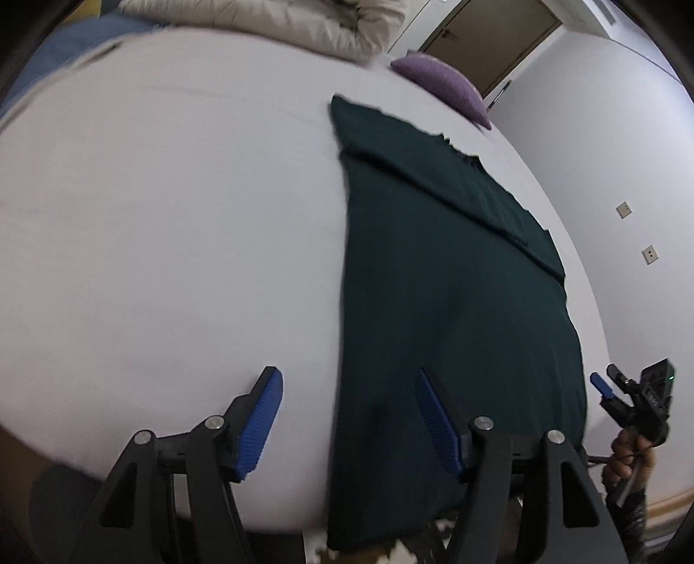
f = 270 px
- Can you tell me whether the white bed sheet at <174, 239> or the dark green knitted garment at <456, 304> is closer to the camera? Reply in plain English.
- The white bed sheet is nearer the lens.
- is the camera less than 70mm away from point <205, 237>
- Nope.
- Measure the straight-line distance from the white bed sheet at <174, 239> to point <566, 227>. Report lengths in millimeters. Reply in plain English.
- Roughly 1826mm.
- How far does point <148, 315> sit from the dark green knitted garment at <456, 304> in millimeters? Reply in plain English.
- About 193mm.
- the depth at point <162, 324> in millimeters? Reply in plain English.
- Approximately 102mm.
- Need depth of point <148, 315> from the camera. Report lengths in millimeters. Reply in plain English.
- I'd estimate 100mm.
